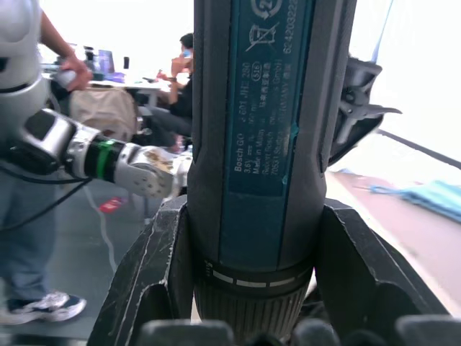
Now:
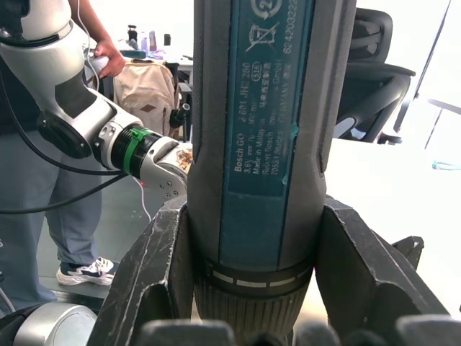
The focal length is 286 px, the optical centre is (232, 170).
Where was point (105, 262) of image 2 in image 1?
[59, 296]
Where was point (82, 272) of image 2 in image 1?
[31, 308]
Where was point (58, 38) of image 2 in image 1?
[27, 85]
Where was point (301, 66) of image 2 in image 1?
on the gripper
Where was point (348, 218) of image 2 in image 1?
on the gripper
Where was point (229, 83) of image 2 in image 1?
on the gripper
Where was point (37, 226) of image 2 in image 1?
out of view
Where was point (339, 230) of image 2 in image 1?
on the gripper
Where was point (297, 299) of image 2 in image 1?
on the gripper
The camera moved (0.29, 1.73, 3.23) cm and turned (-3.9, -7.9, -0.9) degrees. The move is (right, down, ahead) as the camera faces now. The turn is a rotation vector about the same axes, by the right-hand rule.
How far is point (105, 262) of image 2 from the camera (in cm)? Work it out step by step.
In image 1: (59, 296)
Lens distortion: small
Corrected for the turn = (59, 296) rotated by (3.9, 7.9, 0.9) degrees = (111, 264)
Parallax in x = 111 - 105 = 6 px, too small to triangulate
Depth ≈ 105.9 cm
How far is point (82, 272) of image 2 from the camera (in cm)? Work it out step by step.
In image 1: (31, 308)
Lens distortion: small
Corrected for the turn = (31, 308) rotated by (3.9, 7.9, 0.9) degrees = (88, 272)
Parallax in x = 88 - 82 = 6 px, too small to triangulate
Depth ≈ 101.7 cm
